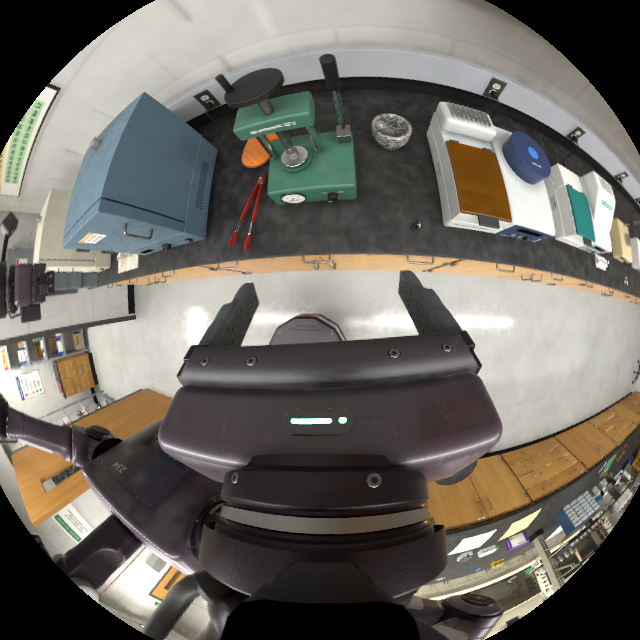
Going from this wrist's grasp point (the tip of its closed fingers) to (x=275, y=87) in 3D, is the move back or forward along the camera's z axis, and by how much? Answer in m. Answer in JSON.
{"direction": "forward", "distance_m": 0.050}

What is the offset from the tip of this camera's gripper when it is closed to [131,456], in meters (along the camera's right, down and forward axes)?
(-0.338, 0.267, 0.062)

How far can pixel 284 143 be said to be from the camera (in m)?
0.419

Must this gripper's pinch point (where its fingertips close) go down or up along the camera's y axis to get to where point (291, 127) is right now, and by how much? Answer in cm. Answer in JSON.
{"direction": "up", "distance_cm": 39.5}

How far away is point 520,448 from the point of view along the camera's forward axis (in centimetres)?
130.4

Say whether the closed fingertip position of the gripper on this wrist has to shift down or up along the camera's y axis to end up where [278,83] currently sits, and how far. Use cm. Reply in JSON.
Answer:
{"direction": "up", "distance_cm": 38.4}

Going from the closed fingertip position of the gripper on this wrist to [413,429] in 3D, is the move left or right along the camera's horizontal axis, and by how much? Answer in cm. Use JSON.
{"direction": "right", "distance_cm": 1.9}

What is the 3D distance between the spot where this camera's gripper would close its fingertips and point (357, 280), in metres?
1.385

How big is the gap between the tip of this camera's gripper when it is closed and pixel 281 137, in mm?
488

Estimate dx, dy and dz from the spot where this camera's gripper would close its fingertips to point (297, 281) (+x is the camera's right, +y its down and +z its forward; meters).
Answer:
(-0.171, -0.258, 1.414)

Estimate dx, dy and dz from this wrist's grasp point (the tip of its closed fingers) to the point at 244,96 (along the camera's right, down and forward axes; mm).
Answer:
(-138, -369, 57)

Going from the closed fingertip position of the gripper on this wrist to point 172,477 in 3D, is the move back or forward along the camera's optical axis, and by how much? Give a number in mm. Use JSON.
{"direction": "forward", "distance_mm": 56}

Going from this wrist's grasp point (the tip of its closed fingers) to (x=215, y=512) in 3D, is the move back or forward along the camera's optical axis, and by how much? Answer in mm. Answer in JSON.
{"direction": "forward", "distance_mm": 29}

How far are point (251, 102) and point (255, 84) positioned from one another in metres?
0.053

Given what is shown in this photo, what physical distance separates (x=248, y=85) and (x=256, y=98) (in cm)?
6.1

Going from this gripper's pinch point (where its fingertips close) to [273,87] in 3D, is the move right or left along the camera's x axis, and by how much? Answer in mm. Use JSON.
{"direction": "left", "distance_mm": 84}

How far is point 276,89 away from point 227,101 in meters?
0.094

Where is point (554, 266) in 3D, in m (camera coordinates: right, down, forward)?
(0.929, -0.212, 0.475)

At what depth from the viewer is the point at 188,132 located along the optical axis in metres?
0.458

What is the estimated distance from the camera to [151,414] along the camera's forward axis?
62.53 inches
